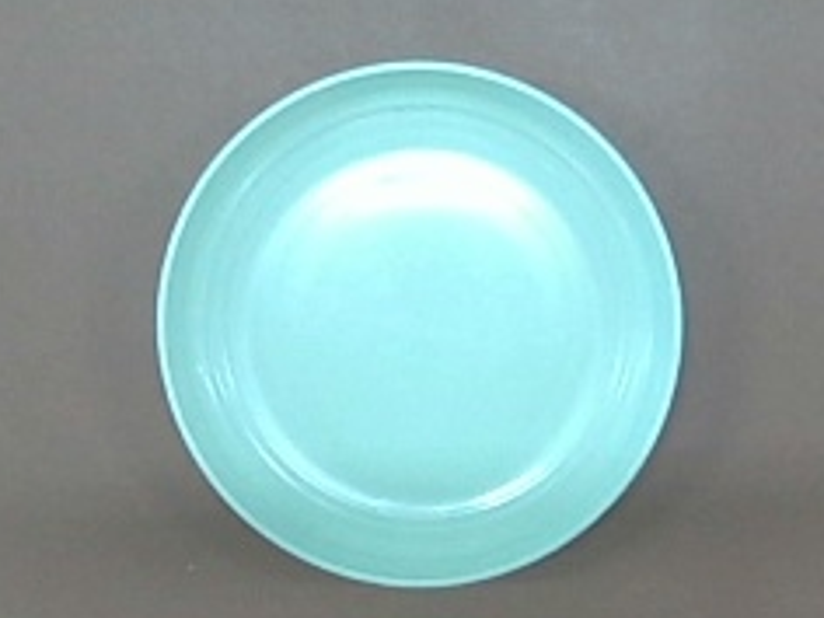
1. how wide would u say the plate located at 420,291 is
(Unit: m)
0.198 m
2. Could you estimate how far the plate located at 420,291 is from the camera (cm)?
52.5 cm
